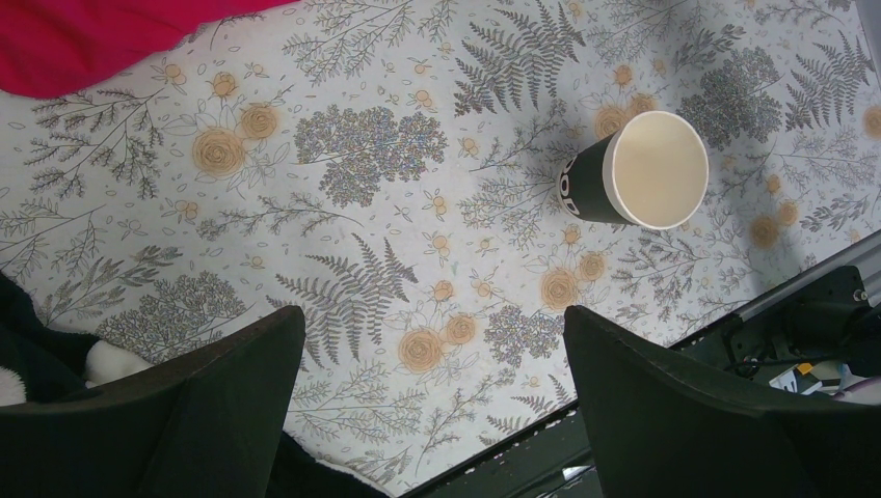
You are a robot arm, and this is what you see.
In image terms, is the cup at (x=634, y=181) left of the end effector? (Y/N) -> N.
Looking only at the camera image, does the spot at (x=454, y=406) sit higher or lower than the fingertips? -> Lower.
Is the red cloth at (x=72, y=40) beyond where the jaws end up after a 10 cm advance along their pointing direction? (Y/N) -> Y.
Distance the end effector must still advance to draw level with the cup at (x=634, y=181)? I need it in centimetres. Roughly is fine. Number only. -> 21
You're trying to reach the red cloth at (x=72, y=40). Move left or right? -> left
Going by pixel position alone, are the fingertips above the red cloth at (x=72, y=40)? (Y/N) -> N.
